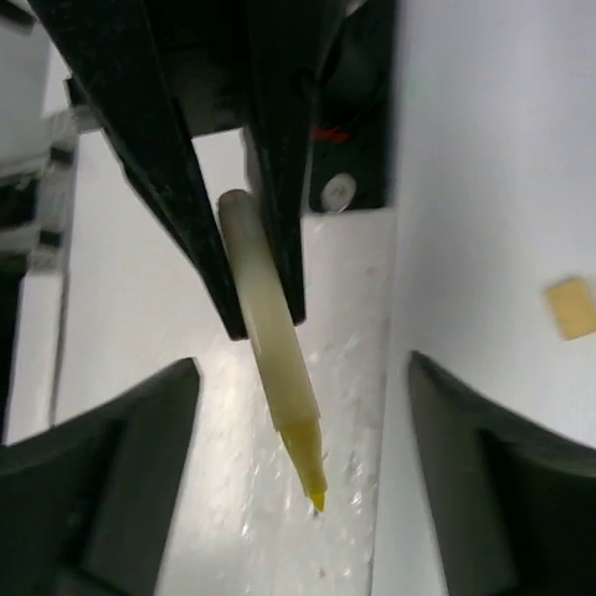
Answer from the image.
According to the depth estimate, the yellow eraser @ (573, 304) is 28.9 cm from the camera.
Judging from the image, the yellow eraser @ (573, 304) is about 3.3 cm long.
